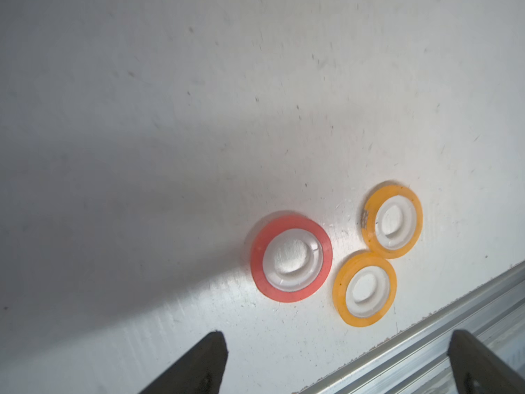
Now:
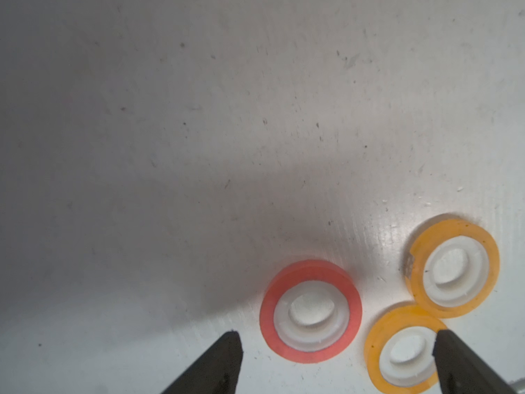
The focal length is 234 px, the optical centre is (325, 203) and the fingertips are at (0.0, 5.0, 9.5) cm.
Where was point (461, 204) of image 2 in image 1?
[397, 174]
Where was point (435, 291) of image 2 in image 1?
[383, 238]
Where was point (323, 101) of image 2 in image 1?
[302, 89]
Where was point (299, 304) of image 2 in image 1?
[283, 252]
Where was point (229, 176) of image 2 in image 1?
[225, 142]
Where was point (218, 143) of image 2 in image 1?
[217, 113]
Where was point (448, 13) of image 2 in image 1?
[384, 42]
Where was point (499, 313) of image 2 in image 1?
[424, 256]
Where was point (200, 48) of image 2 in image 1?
[206, 34]
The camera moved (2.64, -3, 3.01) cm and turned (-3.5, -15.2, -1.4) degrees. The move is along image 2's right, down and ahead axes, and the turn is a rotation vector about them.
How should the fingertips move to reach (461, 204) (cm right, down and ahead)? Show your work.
Match in image 1: (397, 174)
Lens distortion: small
Corrected for the turn = (397, 174) rotated by (3.5, 15.2, 1.4) degrees = (475, 157)
Disparity in y = 157 - 204 = -47 px
Pixels from centre = 157 - 203 = -46 px
Depth = (focal length × move down - pixels from centre × move ahead) / disparity = (234 × (-3) - (-46) × 3.01) / (-47) = (-702 - (-138.46)) / (-47) = -563.54 / (-47) = 12.0 cm
Right of the camera = (x - centre x) × depth / focal length = (461 - 325) × 12.0 / 234 = 7.0 cm
Down from the camera = (y - centre y) × depth / focal length = (204 - 203) × 12.0 / 234 = 0.1 cm
From the fingertips = (right, down, depth) - fingertips = (7.0, 0.1, 12.0) - (0.0, 5.0, 9.5) = (7.0, -4.9, 2.5) cm
Would closing now pinch that exact spot? no
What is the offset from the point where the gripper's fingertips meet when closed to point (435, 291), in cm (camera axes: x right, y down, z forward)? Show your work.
Match in image 1: (383, 238)
Lens distortion: small
Corrected for the turn = (383, 238) rotated by (3.5, 15.2, 1.4) degrees = (454, 229)
Disparity in y = 229 - 291 = -62 px
Pixels from centre = 229 - 203 = 26 px
Depth = (focal length × move down - pixels from centre × move ahead) / disparity = (234 × (-3) - 26 × 3.01) / (-62) = (-702 - 78.26) / (-62) = -780.26 / (-62) = 12.6 cm
Right of the camera ≈ 5.9 cm
Down from the camera ≈ 4.4 cm
From the fingertips = (right, down, depth) - fingertips = (5.9, 4.4, 12.6) - (0.0, 5.0, 9.5) = (5.9, -0.6, 3.1) cm
Would closing now pinch that exact spot? no
